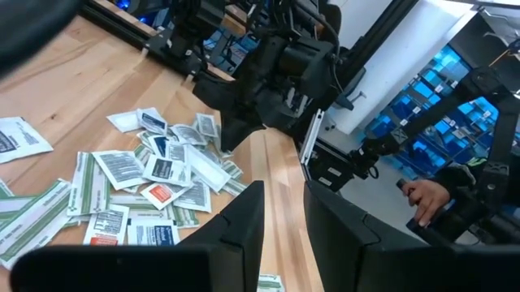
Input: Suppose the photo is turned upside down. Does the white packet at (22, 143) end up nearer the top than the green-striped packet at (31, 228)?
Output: no
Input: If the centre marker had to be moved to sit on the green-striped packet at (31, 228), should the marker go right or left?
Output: left
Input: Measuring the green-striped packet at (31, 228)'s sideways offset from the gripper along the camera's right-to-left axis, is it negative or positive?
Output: positive
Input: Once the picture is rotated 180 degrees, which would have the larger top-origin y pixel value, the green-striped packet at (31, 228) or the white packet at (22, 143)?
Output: the white packet
